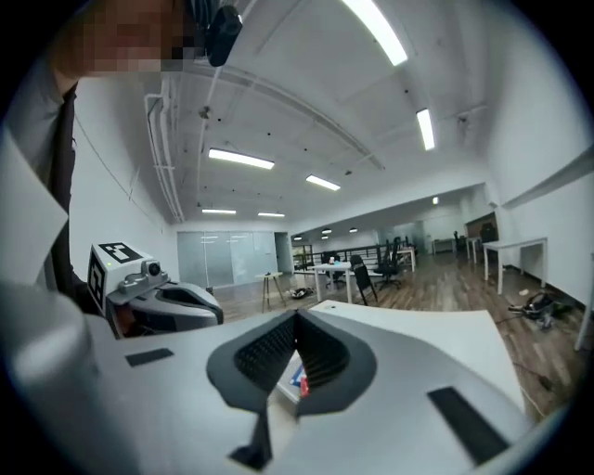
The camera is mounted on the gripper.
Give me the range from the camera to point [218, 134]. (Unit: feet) 7.4 ft
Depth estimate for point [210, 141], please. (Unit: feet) 7.7 ft
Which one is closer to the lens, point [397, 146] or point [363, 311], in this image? point [363, 311]
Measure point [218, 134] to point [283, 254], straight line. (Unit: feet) 15.5 ft
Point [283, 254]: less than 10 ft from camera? no
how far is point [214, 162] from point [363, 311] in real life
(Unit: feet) 13.9 ft
